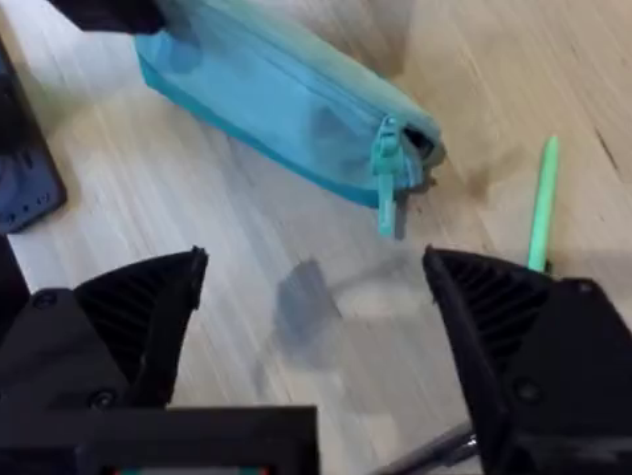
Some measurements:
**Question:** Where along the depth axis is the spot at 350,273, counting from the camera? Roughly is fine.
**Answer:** 14 inches

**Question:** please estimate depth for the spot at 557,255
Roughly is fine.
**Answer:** 13 inches

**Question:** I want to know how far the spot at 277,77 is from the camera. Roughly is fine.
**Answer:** 11 inches

